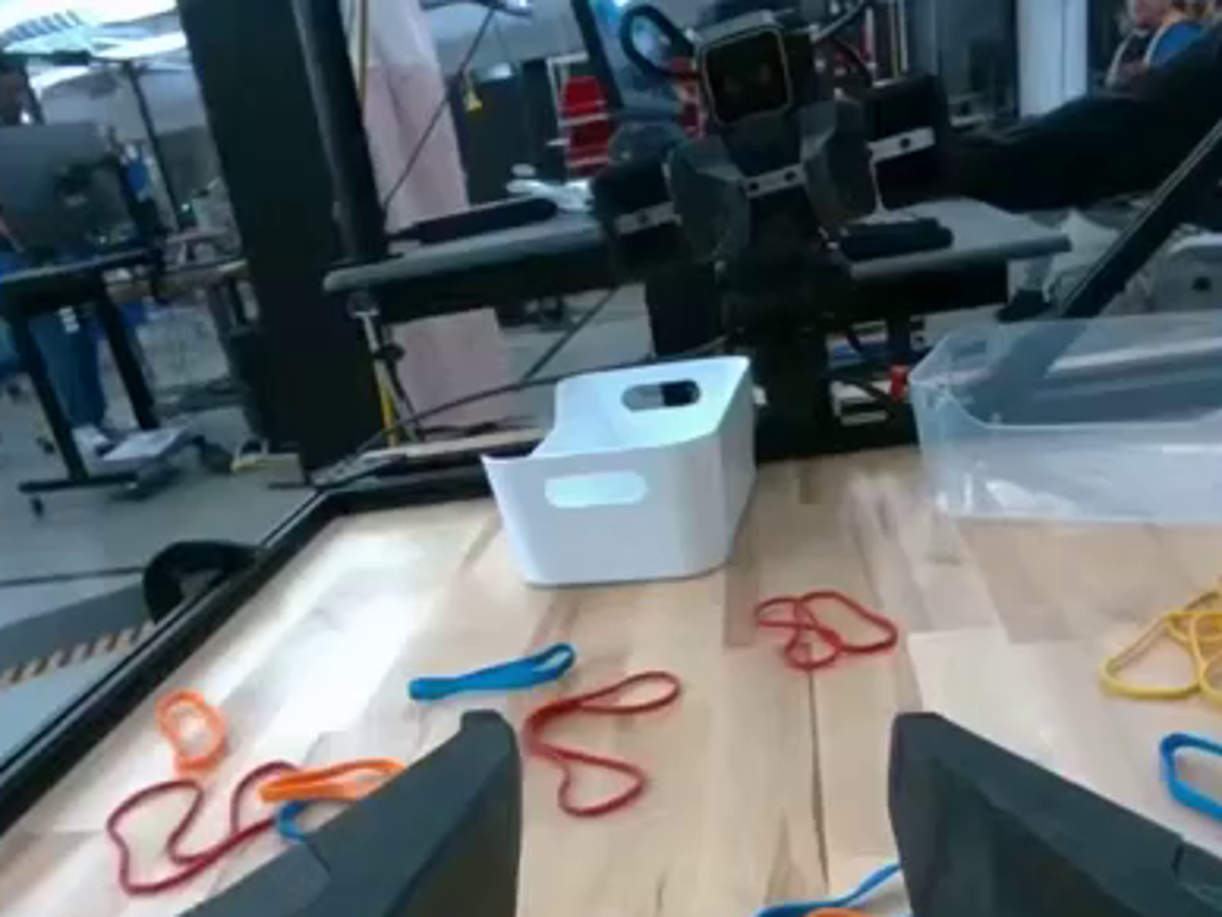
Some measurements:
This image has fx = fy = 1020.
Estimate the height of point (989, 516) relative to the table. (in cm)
0 cm.

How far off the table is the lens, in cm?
24 cm.

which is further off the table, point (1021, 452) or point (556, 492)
Point (556, 492).

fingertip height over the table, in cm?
18 cm.

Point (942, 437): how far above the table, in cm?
4 cm.

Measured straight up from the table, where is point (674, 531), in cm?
3 cm.

